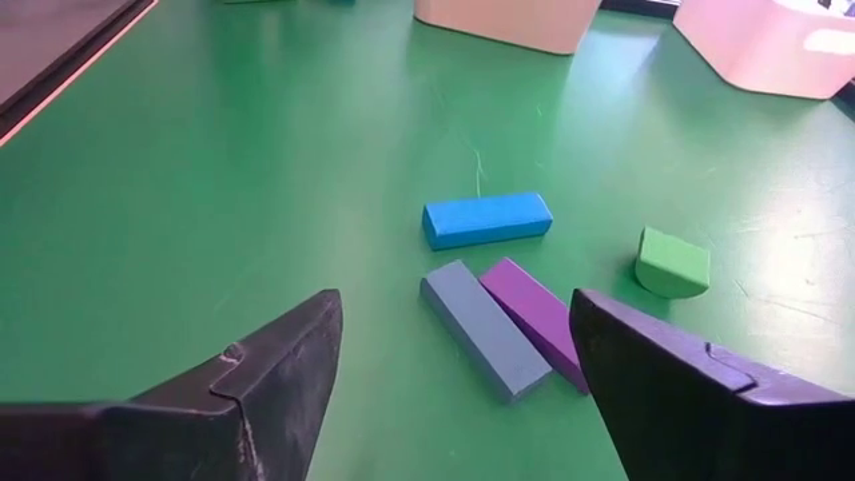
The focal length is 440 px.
If the photo is rotated 180 degrees, on which side of the grey-blue bar near (484, 330) does the small green block near (672, 262) appear, right or left?
left
With x set to the purple bar near (535, 321)'s center column, would img[:, x:] contain the small green block near (672, 262)'s center?
yes
